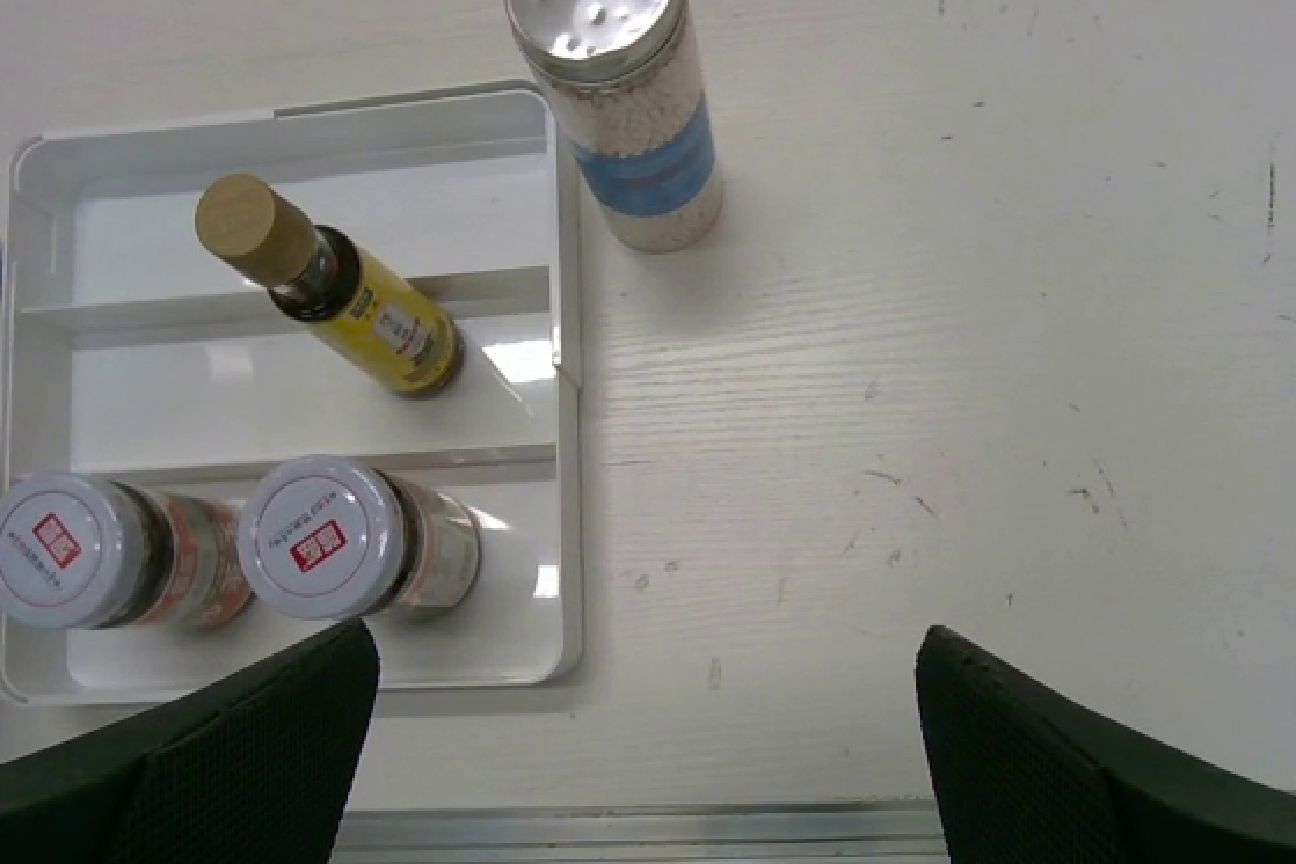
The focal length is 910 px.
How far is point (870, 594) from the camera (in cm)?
39.9
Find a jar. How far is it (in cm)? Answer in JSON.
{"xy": [344, 543], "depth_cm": 32.8}
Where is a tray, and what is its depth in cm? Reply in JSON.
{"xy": [154, 369], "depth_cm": 44.8}
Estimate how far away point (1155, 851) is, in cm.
7.3
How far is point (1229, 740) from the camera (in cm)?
37.3
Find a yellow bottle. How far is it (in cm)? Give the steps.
Position in the image: (318, 276)
Edge pixels: (302, 320), (357, 246)
Size in the image = √((357 - 302)² + (320 - 246)²) = 92 px
Actual size ≈ 3.4 cm
Distance = focal length · actual size / size in the image = 910 · 3.4 / 92 = 33.6 cm
